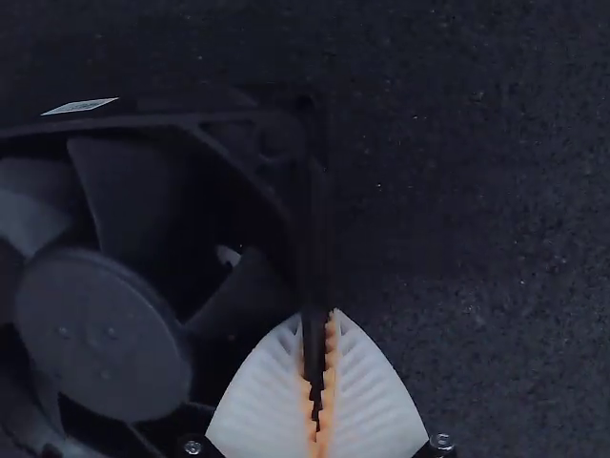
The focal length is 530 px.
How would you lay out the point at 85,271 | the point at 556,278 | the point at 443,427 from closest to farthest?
1. the point at 85,271
2. the point at 556,278
3. the point at 443,427

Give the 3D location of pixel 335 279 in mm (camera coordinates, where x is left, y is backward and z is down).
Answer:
(-5, -116, 9)

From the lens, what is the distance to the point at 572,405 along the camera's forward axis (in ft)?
0.403

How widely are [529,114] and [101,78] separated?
9.3 cm

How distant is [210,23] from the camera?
98 mm

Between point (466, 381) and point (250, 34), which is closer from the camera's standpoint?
point (250, 34)

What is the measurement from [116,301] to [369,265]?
0.054 meters

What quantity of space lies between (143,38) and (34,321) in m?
0.065

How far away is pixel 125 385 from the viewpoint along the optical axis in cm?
10.0

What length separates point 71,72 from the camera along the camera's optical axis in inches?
4.15

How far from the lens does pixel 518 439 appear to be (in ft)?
0.426

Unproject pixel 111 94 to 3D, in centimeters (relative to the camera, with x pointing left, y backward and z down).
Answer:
(4.5, -10.6, -3.3)

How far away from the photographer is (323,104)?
101 millimetres

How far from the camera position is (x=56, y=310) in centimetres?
9.4

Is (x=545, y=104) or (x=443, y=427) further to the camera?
(x=443, y=427)

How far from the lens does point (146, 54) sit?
0.334 ft

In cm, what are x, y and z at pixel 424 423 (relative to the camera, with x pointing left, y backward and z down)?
(-3.0, -13.1, 4.9)

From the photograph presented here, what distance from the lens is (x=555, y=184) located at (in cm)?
10.1

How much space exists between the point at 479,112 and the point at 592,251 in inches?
1.68

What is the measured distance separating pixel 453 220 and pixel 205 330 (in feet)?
0.182

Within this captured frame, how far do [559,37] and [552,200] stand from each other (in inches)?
1.41

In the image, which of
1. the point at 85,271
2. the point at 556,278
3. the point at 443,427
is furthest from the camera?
the point at 443,427
